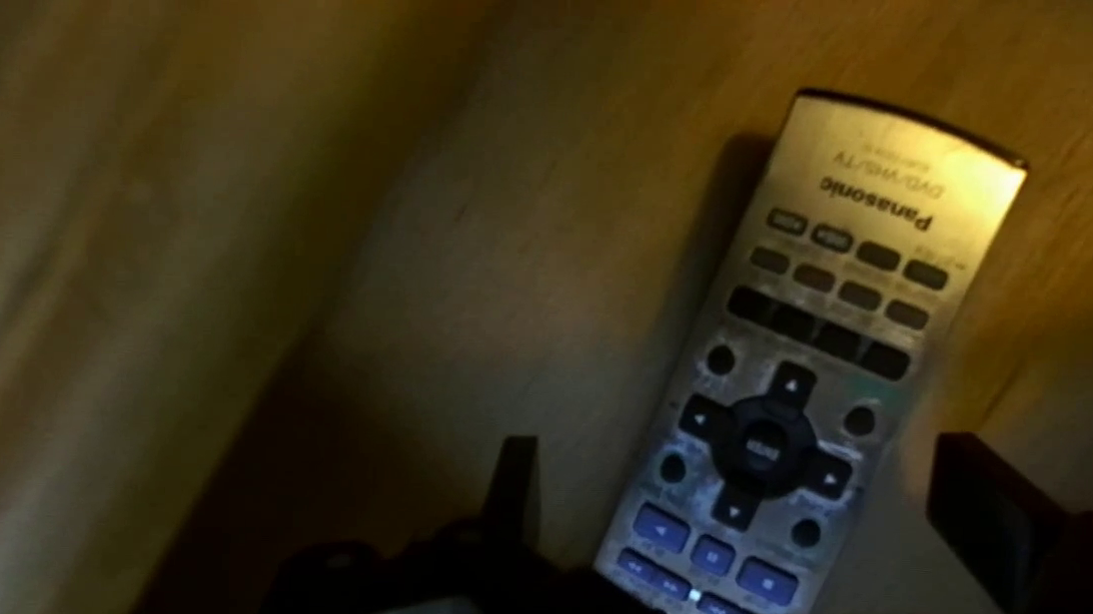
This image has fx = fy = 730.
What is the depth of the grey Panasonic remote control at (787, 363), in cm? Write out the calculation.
Actual size ≈ 4.8 cm
Endpoints: (697, 323), (904, 416)
Size in the image = √((904 - 697)² + (416 - 323)²) = 227 px
Depth = focal length · actual size / size in the image = 730 · 4.8 / 227 = 15.4 cm
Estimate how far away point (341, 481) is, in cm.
21.1
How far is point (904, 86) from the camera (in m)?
0.178
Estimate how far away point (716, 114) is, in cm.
18.8
